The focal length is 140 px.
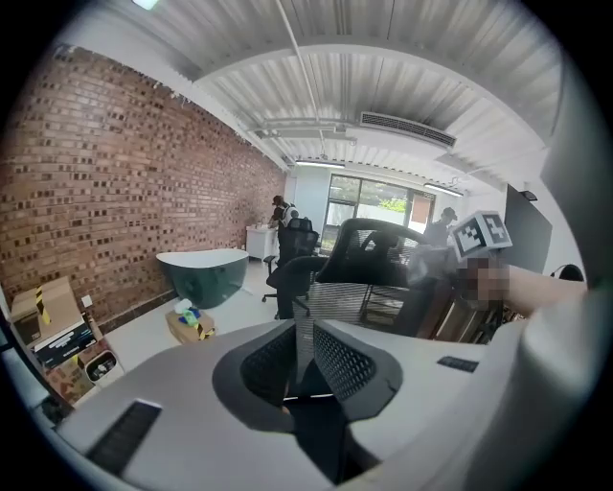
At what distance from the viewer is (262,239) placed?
2.644m

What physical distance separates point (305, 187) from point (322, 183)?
50.1 cm

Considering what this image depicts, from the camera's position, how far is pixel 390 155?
100.73 inches

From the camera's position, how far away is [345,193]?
3.867m

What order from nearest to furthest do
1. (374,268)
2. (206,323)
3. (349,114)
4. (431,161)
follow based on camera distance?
(374,268), (206,323), (349,114), (431,161)

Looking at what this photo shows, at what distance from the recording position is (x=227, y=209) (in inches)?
82.49

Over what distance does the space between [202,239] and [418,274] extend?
220.1cm

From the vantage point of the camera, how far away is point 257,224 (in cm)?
283.9

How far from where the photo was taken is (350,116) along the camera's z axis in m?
1.667

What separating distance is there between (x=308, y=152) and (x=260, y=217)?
203.4cm

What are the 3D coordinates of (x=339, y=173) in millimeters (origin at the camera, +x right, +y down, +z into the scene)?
(904, -1967, 3754)

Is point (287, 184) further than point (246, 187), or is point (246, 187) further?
point (287, 184)

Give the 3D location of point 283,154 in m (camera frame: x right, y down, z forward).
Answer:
(-0.620, -2.378, 3.501)

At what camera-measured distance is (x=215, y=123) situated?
1.372 meters

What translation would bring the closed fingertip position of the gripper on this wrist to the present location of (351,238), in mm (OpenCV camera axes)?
(84, -64, 185)

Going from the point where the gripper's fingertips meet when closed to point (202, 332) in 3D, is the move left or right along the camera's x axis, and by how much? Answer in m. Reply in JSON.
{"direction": "left", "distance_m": 0.836}

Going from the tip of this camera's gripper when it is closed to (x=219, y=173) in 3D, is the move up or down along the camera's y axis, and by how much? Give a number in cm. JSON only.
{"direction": "up", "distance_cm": 105.7}

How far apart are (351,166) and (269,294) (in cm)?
353.1

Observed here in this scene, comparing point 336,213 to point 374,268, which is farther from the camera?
point 336,213

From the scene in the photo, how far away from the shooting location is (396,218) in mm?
3656

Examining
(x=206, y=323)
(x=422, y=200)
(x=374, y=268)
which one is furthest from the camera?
(x=422, y=200)

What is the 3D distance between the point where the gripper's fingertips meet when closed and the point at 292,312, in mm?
249

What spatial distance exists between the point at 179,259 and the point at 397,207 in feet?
15.406

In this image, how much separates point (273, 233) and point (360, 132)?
7.519ft

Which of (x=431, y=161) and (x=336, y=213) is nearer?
(x=431, y=161)

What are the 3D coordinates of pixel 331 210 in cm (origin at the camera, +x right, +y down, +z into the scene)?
(70.3, -93.9, 401.6)

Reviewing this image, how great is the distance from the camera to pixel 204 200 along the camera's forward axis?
1622 mm
